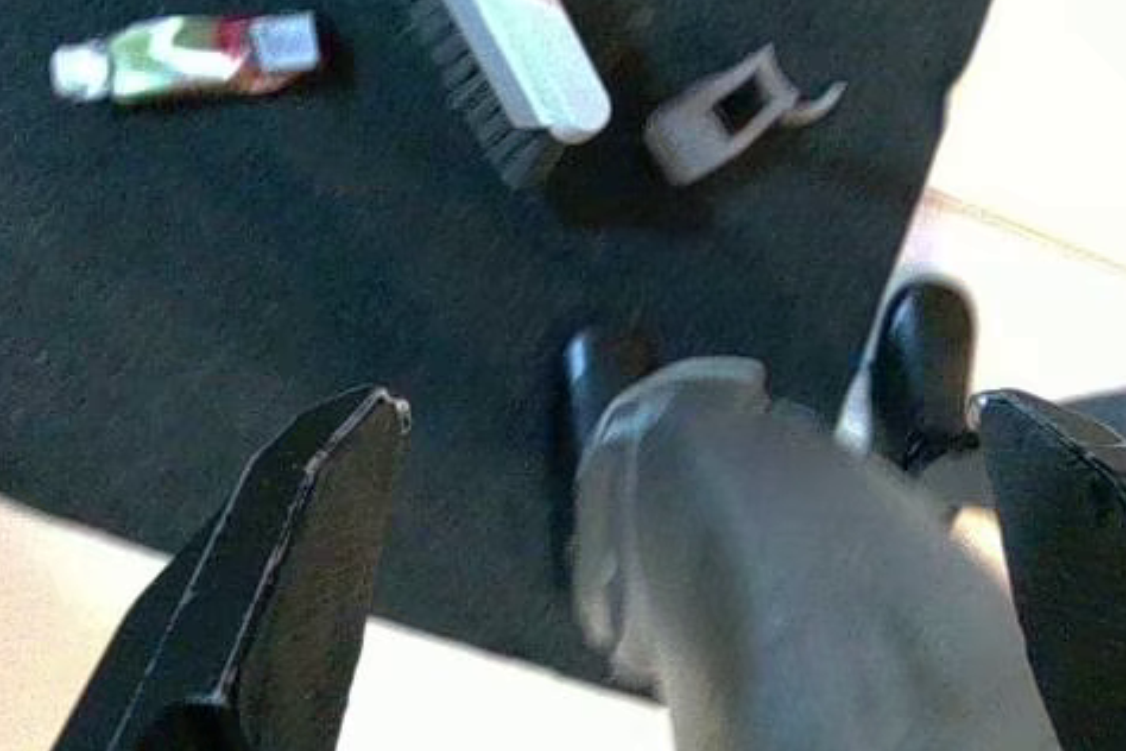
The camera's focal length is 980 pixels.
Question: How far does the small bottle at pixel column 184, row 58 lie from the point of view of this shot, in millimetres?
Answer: 580 millimetres.

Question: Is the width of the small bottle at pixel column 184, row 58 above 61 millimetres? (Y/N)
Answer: N.

